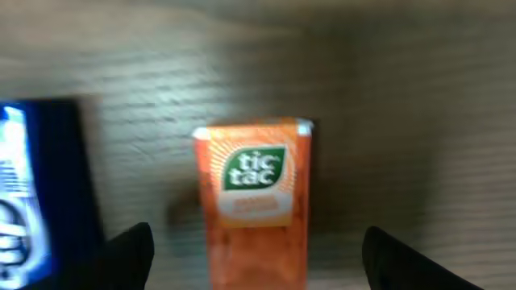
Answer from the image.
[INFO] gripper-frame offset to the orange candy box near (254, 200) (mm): right: 0; up: 19; forward: 0
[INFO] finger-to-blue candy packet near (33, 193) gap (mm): 76
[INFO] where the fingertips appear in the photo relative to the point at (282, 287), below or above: above
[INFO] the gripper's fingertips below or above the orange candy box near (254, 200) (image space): below
